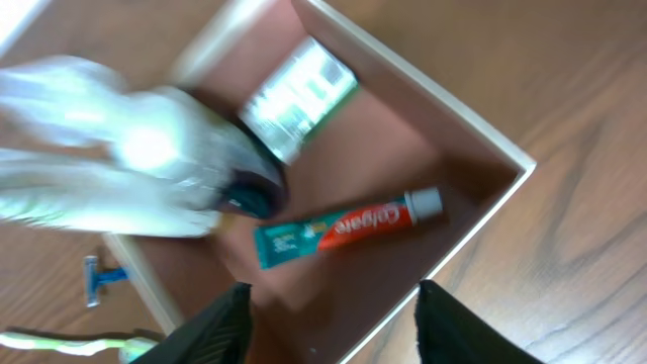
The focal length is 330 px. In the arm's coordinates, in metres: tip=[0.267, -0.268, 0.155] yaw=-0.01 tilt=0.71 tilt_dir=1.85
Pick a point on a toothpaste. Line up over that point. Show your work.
Toothpaste: pixel (290, 241)
Where the gripper would land: (373, 273)
Error right in the image ≈ -0.061 m
Error up in the image ≈ 0.023 m
Image right, in the arm's axes = (cos(yaw), sin(yaw)) = (cos(-0.01), sin(-0.01)) = (1.000, -0.010)
Image up, in the arm's axes = (-sin(yaw), cos(yaw)) = (0.010, 1.000)
Move = error right × image right + error up × image up = -0.061 × (1.000, -0.010) + 0.023 × (0.010, 1.000) = (-0.061, 0.024) m
New position = tip + move = (0.267, -0.268) + (-0.061, 0.024) = (0.206, -0.244) m
Length of the move = √((-0.061)² + 0.024²) = 0.066 m
Lined up already (within 0.02 m)? 0.066 ≥ 0.02, so no
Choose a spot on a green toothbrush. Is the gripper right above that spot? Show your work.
Green toothbrush: pixel (133, 347)
Where the gripper would land: (373, 273)
Error right in the image ≈ -0.201 m
Error up in the image ≈ -0.065 m
Image right, in the arm's axes = (cos(yaw), sin(yaw)) = (cos(-0.01), sin(-0.01)) = (1.000, -0.010)
Image up, in the arm's axes = (-sin(yaw), cos(yaw)) = (0.010, 1.000)
Move = error right × image right + error up × image up = -0.201 × (1.000, -0.010) + (-0.065) × (0.010, 1.000) = (-0.202, -0.063) m
New position = tip + move = (0.267, -0.268) + (-0.202, -0.063) = (0.065, -0.331) m
Length of the move = √((-0.202)² + (-0.063)²) = 0.212 m
Lined up (within 0.02 m)? 0.212 ≥ 0.02, so no
